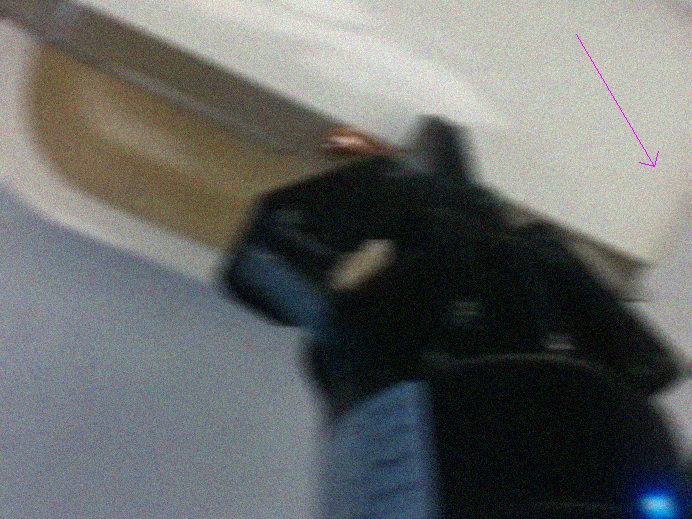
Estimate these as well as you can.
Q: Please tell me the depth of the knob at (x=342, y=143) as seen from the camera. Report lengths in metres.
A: It's roughly 0.281 m from the lens.
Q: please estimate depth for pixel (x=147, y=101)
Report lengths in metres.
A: That's 0.516 m.
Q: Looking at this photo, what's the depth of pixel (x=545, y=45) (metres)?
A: It's about 0.302 m away.
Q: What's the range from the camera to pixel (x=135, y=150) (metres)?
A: I'd estimate 0.524 m.
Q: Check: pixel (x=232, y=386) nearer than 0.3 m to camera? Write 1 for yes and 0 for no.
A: 0
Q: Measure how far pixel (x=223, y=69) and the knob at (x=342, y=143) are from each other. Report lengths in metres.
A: Approximately 0.051 m.
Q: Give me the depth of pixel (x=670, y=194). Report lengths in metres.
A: About 0.322 m from the camera.
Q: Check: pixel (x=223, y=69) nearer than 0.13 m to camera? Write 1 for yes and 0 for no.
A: 0
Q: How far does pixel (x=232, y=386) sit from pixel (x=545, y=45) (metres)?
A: ~0.385 m
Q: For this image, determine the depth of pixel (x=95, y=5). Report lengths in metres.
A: About 0.258 m from the camera.
